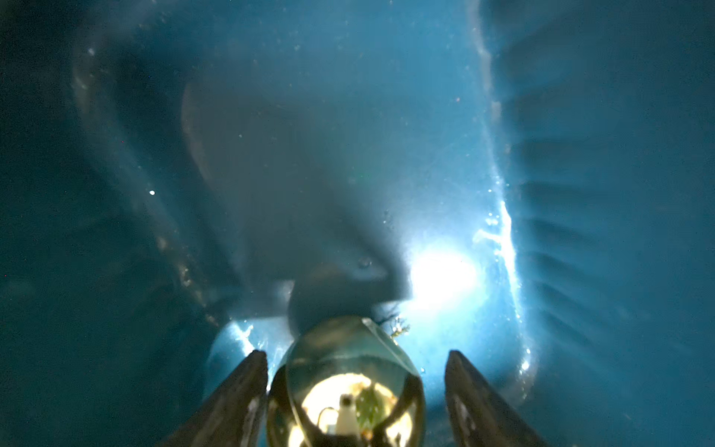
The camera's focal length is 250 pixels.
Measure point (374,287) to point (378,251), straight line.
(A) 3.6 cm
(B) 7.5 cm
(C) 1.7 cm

C

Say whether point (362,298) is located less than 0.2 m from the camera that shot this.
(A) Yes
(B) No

A

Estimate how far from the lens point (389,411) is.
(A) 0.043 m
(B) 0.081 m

B

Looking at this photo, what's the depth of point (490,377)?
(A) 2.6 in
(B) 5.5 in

B

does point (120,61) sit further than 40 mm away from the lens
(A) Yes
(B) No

A

